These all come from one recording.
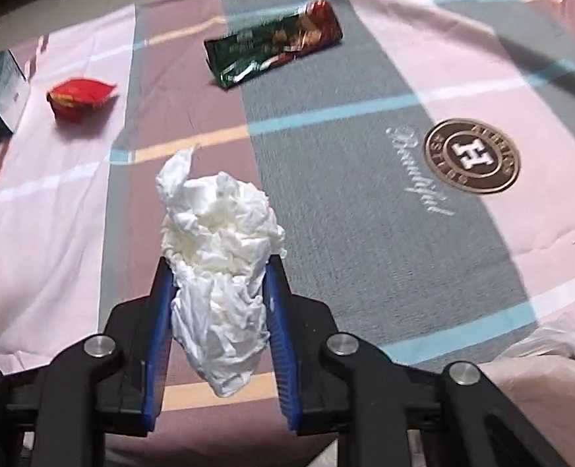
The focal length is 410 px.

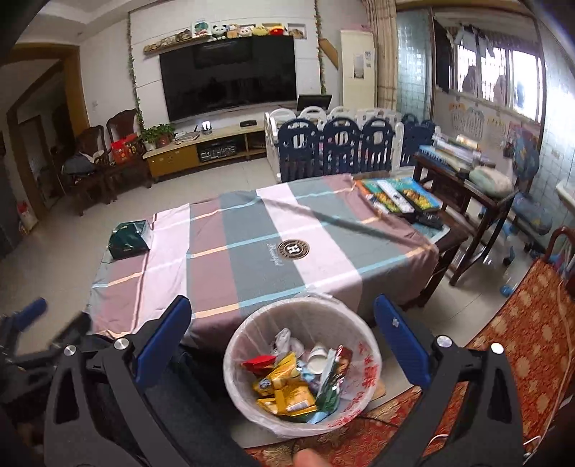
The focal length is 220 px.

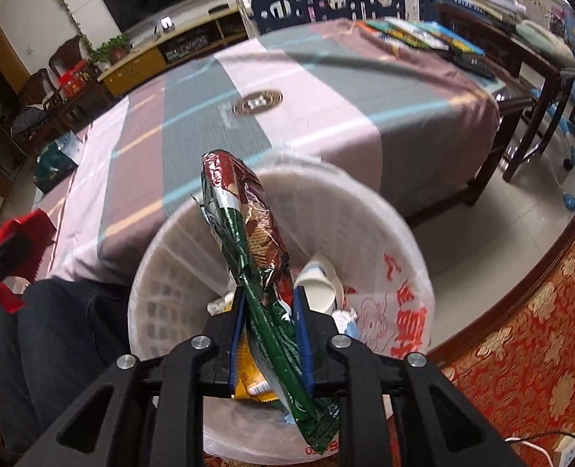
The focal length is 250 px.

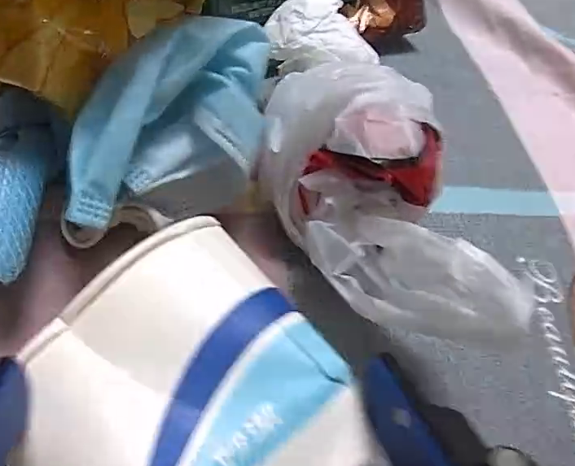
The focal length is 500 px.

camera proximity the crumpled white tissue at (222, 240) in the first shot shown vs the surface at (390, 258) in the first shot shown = The crumpled white tissue at (222, 240) in the first shot shown
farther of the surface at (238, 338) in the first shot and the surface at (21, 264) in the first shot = The surface at (21, 264) in the first shot
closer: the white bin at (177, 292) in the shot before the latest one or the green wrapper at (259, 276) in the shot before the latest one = The green wrapper
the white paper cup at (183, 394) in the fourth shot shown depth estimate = 0.102 m
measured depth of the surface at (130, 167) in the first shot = 0.320 m
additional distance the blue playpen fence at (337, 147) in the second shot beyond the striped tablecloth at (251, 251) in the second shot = 1.177 m
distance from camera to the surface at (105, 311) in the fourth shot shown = 0.110 m
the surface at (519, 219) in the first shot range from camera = 0.261 m
